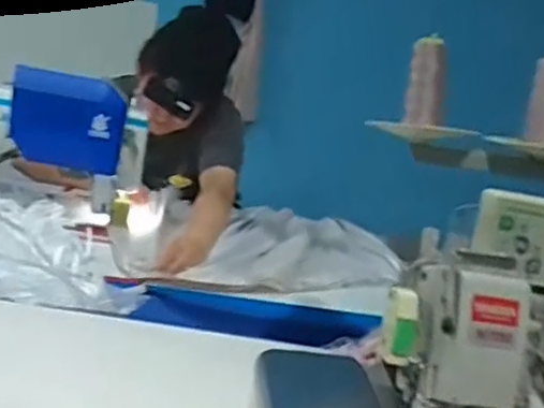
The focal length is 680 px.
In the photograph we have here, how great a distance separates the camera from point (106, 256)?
115.0cm

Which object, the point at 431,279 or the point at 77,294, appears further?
the point at 77,294

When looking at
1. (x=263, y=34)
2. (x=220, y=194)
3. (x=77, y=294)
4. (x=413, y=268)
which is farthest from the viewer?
(x=263, y=34)

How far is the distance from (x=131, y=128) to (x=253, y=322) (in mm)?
447

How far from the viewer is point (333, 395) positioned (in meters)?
0.580

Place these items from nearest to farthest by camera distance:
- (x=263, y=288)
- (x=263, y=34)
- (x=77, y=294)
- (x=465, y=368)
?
(x=465, y=368)
(x=77, y=294)
(x=263, y=288)
(x=263, y=34)

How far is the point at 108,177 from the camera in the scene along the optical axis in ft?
4.071

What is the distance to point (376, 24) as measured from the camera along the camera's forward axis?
2264 millimetres

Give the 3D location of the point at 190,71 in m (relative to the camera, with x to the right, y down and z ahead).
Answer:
(-0.172, -0.279, 1.437)

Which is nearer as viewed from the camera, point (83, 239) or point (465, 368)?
point (465, 368)

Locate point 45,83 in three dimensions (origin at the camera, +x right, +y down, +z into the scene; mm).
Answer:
(-379, -202, 1140)

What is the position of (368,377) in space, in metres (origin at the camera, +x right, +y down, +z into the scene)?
(0.083, 0.149, 0.587)

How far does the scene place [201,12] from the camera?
4.614 ft

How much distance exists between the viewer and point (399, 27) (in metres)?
2.171

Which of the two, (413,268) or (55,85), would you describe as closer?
(413,268)

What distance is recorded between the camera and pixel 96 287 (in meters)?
0.986

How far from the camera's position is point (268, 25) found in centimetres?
282.9

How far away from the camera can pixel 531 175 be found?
0.779m

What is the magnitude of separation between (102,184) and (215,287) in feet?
0.983

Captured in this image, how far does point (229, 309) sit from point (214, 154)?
0.472m

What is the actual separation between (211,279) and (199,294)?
0.105 ft

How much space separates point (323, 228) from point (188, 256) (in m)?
0.482

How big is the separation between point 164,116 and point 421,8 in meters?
0.988
